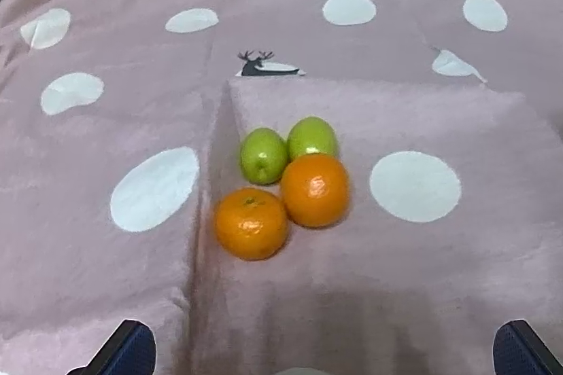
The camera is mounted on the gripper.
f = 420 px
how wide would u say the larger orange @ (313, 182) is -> I'd put it at 4.1 centimeters.
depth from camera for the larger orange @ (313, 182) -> Roughly 24.9 centimeters.
